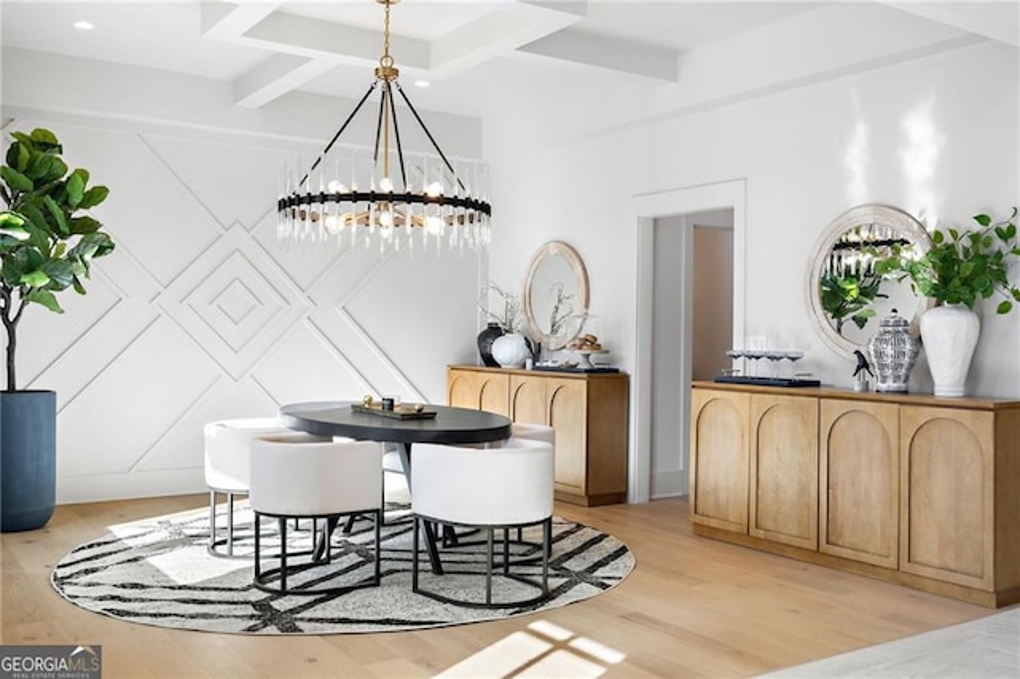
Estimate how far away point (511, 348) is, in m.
7.27
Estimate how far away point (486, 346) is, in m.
7.54
